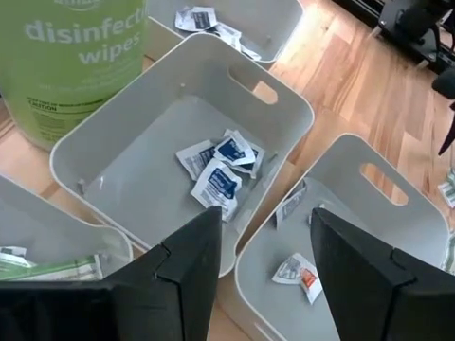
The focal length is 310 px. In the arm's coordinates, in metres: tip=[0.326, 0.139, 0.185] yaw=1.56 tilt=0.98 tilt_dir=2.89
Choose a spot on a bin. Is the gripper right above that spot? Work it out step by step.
Bin: pixel (269, 308)
Where the gripper would land: (184, 309)
Offset right in the picture ≈ 0.075 m
Offset up in the picture ≈ 0.006 m
Picture right, in the arm's axes = (cos(yaw), sin(yaw)) = (cos(1.56), sin(1.56)) = (0.011, 1.000)
Picture up, in the arm's axes = (-sin(yaw), cos(yaw)) = (-1.000, 0.011)
Move = offset right × picture right + offset up × picture up = 0.075 × (0.011, 1.000) + 0.006 × (-1.000, 0.011) = (-0.005, 0.075) m
Goal = tip + move = (0.326, 0.139) + (-0.005, 0.075) = (0.321, 0.214) m
Distance to move = √((-0.005)² + 0.075²) = 0.075 m
Lined up (within 0.02 m)? 0.075 ≥ 0.02, so no
